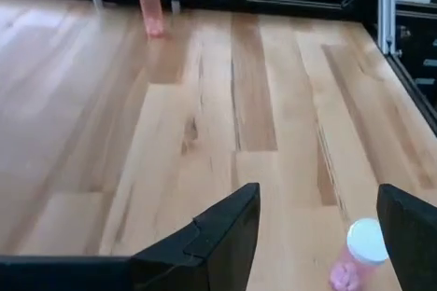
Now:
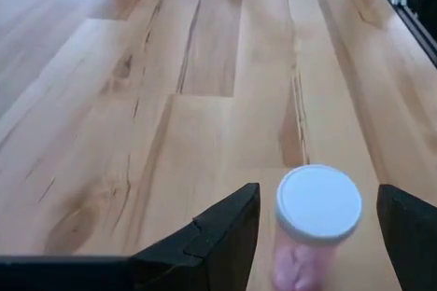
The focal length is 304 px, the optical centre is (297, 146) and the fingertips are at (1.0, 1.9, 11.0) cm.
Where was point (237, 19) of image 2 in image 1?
[265, 76]
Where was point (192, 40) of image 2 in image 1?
[236, 100]
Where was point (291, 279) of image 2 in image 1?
[345, 283]
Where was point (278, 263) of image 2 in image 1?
[336, 274]
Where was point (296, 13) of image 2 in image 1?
[309, 67]
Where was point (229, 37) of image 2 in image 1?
[262, 95]
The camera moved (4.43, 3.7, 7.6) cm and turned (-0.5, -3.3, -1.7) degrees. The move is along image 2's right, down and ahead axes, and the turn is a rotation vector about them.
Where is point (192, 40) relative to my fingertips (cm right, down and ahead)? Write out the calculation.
Same point in image 1: (236, 100)
Lens distortion: small
With the camera's turn undone = (236, 100) rotated by (0.5, 3.3, 1.7) degrees = (255, 96)
Parallax in x = 255 - 192 = 63 px
Pixels from centre = 255 - 297 = -42 px
Depth = (focal length × move right - pixels from centre × move ahead) / parallax = (304 × 4.43 - (-42) × 7.6) / 63 = (1346.72 - (-319.2)) / 63 = 1665.92 / 63 = 26.4 cm
Right of the camera = (x - centre x) × depth / focal length = (192 - 297) × 26.4 / 304 = -9.1 cm
Down from the camera = (y - centre y) × depth / focal length = (40 - 146) × 26.4 / 304 = -9.2 cm
From the fingertips = (right, down, depth) - fingertips = (-9.1, -9.2, 26.4) - (1.0, 1.9, 11.0) = (-10.1, -11.1, 15.4) cm
Between the fingers? no
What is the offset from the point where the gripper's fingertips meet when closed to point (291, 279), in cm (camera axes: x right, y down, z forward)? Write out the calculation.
Same point in image 1: (345, 283)
Lens distortion: small
With the camera's turn undone = (345, 283) rotated by (0.5, 3.3, 1.7) degrees = (359, 283)
Parallax in x = 359 - 291 = 68 px
Pixels from centre = 359 - 297 = 62 px
Depth = (focal length × move right - pixels from centre × move ahead) / parallax = (304 × 4.43 - 62 × 7.6) / 68 = (1346.72 - 471.2) / 68 = 875.52 / 68 = 12.9 cm
Right of the camera = (x - centre x) × depth / focal length = (291 - 297) × 12.9 / 304 = -0.3 cm
Down from the camera = (y - centre y) × depth / focal length = (279 - 146) × 12.9 / 304 = 5.6 cm
From the fingertips = (right, down, depth) - fingertips = (-0.3, 5.6, 12.9) - (1.0, 1.9, 11.0) = (-1.3, 3.7, 1.9) cm
Between the fingers? no
